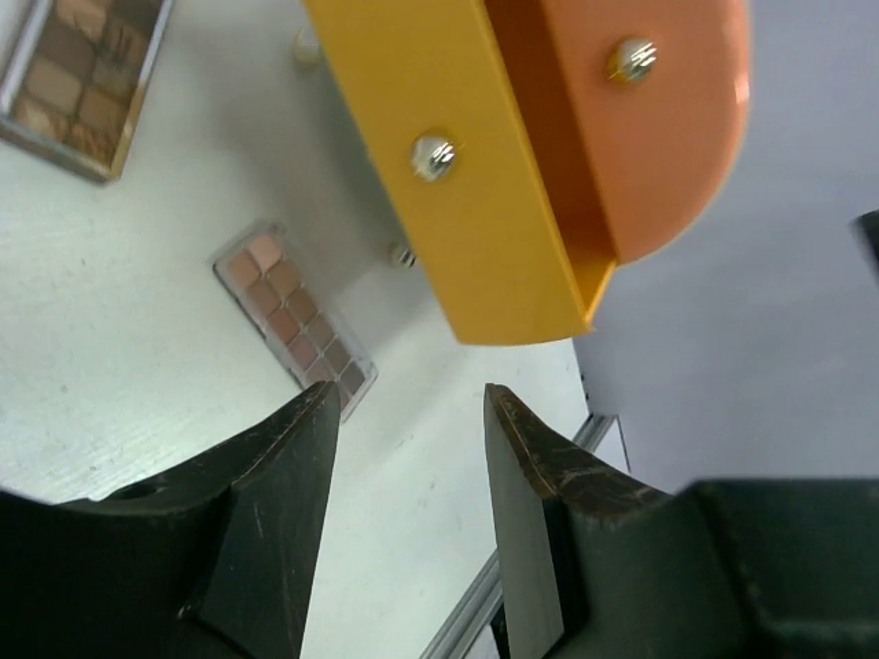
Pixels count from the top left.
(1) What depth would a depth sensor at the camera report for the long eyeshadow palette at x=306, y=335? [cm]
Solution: 34.4 centimetres
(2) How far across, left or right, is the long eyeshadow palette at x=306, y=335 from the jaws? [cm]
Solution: left: 7.3 centimetres
